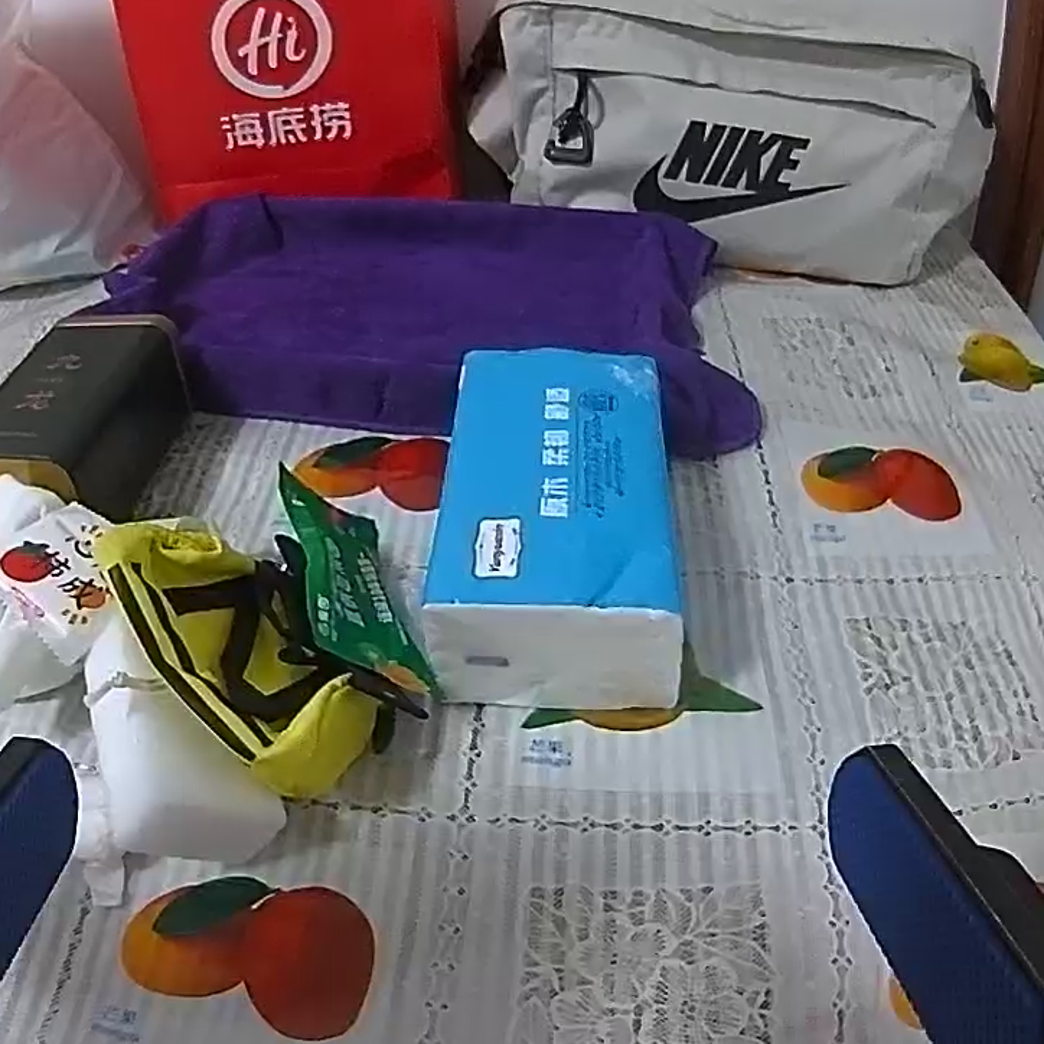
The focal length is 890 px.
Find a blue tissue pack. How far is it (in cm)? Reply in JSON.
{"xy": [551, 602], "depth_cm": 28.6}
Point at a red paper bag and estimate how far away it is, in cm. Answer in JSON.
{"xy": [287, 28], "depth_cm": 53.7}
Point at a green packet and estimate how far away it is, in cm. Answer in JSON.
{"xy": [351, 615], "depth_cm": 32.2}
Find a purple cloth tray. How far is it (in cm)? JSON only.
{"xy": [351, 315], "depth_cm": 53.9}
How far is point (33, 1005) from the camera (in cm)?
23.1
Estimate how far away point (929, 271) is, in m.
0.576
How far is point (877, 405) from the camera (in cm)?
44.9
